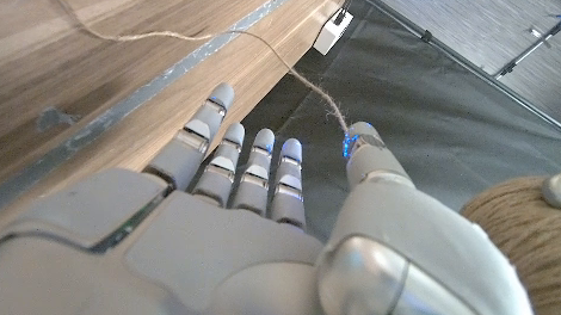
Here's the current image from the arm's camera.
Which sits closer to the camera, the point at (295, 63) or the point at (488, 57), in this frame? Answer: the point at (295, 63)
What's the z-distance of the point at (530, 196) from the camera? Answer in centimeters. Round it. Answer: 12 centimetres
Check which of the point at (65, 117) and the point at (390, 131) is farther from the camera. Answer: the point at (390, 131)
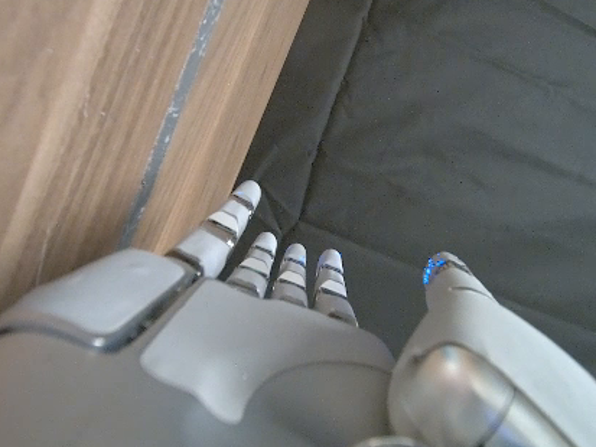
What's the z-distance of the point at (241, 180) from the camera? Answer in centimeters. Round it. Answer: 47 centimetres
